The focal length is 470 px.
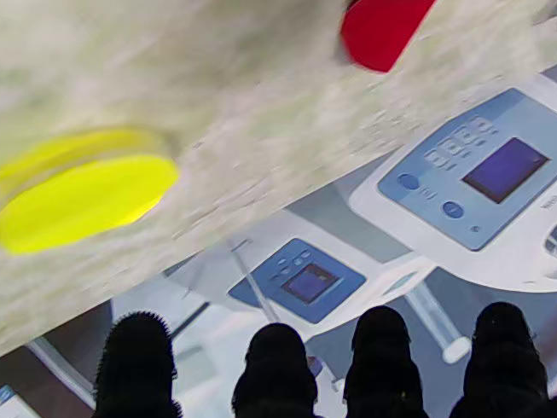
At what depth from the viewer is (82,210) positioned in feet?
0.855

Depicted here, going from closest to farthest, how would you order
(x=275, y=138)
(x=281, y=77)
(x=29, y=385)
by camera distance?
(x=281, y=77) → (x=275, y=138) → (x=29, y=385)

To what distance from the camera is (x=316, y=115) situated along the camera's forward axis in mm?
347

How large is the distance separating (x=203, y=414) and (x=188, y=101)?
0.408 meters

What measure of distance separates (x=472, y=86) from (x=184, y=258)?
38.0 centimetres

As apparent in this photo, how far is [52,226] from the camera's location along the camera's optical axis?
0.260 m

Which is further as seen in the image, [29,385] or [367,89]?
[29,385]

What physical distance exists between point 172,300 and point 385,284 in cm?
24.7

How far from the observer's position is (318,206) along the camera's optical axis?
603 mm

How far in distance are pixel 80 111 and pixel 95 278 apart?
241 millimetres

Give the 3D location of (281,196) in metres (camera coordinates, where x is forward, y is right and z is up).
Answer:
(0.504, 0.006, 0.013)

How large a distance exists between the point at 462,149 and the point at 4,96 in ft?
1.928

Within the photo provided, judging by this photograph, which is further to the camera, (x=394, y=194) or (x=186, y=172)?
(x=394, y=194)

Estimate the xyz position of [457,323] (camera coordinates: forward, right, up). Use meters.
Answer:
(0.549, 0.220, -0.142)

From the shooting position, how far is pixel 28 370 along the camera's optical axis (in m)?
0.539

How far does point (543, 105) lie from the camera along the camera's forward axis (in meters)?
0.688

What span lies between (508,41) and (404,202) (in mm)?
246

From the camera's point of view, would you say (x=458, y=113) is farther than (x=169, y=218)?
Yes

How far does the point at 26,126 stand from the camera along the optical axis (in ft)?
0.664

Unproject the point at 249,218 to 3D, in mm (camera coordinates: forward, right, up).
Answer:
(514, -27, -10)

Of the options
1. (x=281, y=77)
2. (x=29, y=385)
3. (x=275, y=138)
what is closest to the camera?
(x=281, y=77)

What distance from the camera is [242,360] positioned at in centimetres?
54.9

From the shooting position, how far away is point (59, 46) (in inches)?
6.80
